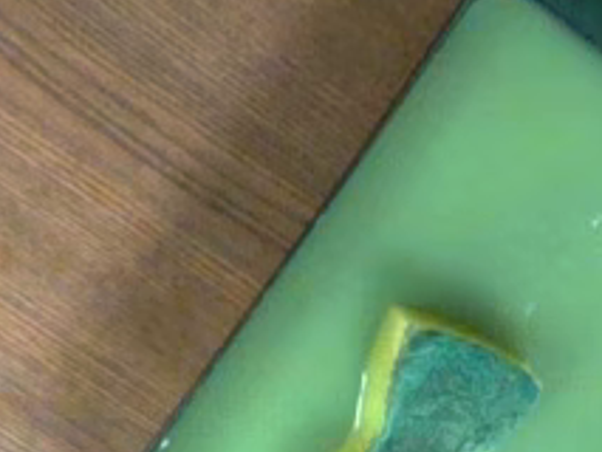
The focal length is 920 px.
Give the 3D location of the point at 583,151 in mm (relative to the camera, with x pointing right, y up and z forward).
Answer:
(105, 28, 339)

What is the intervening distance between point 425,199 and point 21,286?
0.479 feet

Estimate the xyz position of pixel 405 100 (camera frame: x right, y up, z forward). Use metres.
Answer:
(0.038, 0.046, 0.331)

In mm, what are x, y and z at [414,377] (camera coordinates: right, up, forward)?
(39, -52, 319)

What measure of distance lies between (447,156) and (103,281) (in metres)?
0.131

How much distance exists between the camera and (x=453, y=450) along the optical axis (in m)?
0.316

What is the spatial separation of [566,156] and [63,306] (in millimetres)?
190

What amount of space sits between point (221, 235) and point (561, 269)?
0.412 feet

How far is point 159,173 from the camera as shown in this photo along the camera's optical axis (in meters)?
0.326

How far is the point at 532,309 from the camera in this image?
13.37 inches

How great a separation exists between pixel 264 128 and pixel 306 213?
0.034 m

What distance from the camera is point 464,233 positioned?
0.335 m

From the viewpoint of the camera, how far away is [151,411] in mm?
329

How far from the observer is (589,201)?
0.340 metres

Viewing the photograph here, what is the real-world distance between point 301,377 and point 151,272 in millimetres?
65

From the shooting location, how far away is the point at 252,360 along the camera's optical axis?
32.8cm

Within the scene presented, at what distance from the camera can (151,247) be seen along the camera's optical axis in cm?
32.6

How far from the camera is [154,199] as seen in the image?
0.326 meters
